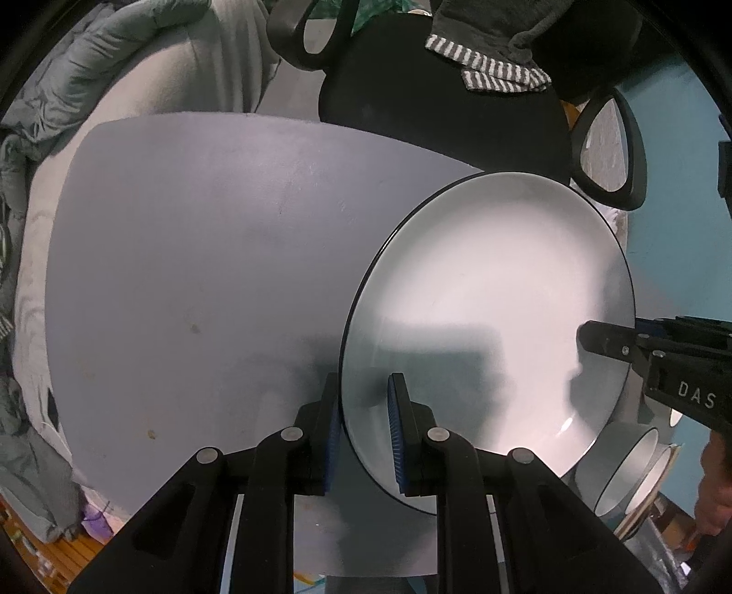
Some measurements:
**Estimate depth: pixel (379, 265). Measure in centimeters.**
10.6

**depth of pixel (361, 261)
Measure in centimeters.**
15.6

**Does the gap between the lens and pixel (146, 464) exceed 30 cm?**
Nope

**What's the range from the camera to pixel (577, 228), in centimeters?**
11.4

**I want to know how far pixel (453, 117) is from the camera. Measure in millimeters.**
358

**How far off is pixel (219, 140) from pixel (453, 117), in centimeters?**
37.9

